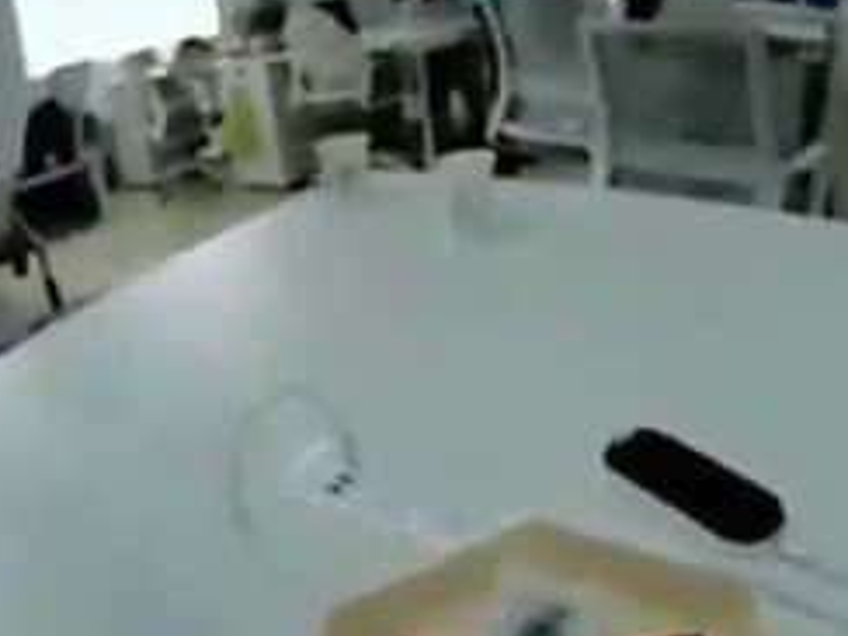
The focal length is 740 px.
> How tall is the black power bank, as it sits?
1.6 centimeters
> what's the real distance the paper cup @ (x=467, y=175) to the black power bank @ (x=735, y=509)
51.4 centimeters
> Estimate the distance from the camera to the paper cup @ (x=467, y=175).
77.7 centimeters
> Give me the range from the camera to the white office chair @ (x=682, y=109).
156.6 centimeters
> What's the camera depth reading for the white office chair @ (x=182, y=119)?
399.5 centimeters
